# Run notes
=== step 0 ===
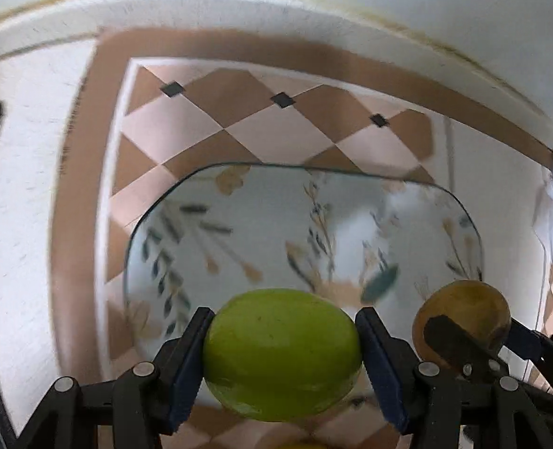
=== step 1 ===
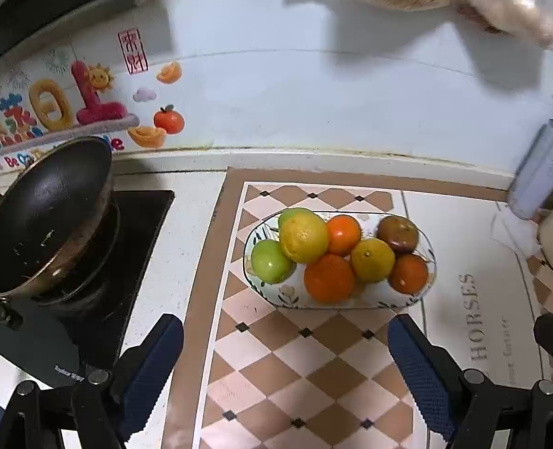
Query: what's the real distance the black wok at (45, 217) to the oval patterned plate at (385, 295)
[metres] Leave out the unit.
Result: 0.597
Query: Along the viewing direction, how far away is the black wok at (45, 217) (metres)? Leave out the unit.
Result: 0.417
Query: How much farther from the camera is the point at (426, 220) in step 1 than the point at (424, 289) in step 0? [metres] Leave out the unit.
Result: 0.238
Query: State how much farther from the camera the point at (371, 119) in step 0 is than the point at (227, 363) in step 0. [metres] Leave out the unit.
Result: 0.133
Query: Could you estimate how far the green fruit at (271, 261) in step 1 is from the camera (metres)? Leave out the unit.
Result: 0.359
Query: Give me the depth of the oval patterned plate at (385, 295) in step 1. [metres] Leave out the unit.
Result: 0.361
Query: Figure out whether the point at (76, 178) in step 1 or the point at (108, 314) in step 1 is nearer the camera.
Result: point at (108, 314) in step 1
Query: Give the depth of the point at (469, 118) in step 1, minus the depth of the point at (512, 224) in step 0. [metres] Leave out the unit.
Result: 0.143
